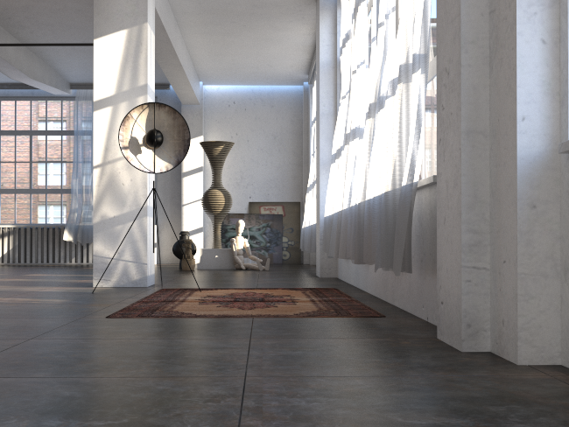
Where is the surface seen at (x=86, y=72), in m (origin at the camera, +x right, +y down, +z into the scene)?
(-4.06, -2.89, 15.89)

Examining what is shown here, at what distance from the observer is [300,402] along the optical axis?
2338 mm

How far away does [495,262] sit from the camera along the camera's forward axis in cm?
336

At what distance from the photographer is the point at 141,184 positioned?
8407mm

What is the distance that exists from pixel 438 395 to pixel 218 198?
38.3ft

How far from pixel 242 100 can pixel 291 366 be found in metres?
14.8

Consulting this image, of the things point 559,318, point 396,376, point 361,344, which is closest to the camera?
point 396,376

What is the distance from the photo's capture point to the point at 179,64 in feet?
42.8

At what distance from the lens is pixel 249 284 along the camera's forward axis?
877cm

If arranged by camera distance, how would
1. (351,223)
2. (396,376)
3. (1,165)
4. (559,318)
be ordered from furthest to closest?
1. (1,165)
2. (351,223)
3. (559,318)
4. (396,376)

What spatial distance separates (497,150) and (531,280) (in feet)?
1.98

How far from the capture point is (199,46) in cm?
1387

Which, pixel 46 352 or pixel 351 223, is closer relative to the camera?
pixel 46 352

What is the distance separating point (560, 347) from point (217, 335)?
1.73m

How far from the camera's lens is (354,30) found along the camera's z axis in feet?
26.3

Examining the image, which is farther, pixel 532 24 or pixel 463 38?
pixel 463 38

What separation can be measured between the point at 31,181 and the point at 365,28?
38.0 ft

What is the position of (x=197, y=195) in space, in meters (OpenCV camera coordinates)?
(-1.91, -0.39, 16.95)

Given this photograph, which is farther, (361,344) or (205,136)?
(205,136)

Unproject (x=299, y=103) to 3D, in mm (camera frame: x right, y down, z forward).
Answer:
(339, -2461, 17465)

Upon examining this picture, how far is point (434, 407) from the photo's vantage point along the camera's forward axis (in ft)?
7.43

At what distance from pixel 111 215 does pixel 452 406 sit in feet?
21.6

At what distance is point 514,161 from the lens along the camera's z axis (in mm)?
3111
